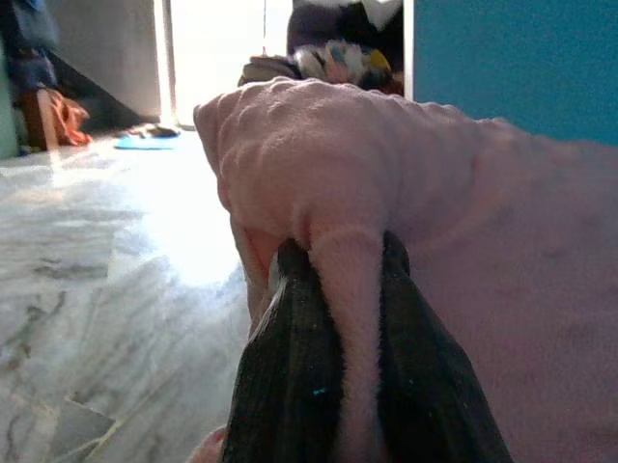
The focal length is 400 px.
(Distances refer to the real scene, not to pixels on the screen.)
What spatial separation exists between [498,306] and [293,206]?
0.201 ft

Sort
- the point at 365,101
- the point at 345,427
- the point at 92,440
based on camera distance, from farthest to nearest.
the point at 92,440 → the point at 365,101 → the point at 345,427

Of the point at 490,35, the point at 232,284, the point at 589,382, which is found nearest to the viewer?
the point at 589,382

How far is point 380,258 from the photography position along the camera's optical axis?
0.073 metres

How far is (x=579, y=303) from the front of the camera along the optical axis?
10.5cm

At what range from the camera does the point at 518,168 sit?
14.7cm

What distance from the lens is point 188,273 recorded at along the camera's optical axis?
973 millimetres

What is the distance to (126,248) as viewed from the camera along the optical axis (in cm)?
105.9

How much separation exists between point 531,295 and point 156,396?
663 mm

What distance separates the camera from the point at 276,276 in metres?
0.075

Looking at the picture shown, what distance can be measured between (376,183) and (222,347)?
0.727 meters

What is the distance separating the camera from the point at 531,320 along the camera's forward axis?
10.0 centimetres

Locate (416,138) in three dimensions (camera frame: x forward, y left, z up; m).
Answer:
(0.128, -0.034, 0.031)

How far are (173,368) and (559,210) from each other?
0.696 m

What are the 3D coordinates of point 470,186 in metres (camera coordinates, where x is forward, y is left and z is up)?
(0.133, -0.053, 0.016)

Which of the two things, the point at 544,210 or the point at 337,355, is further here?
the point at 544,210

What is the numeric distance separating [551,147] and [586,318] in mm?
100

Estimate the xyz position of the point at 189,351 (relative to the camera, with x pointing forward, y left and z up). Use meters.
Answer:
(0.733, 0.231, -0.223)

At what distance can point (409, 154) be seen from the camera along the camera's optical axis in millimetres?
120

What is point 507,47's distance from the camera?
0.280 metres

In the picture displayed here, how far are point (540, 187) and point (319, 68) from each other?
1.649m

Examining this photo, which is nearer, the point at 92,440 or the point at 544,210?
the point at 544,210
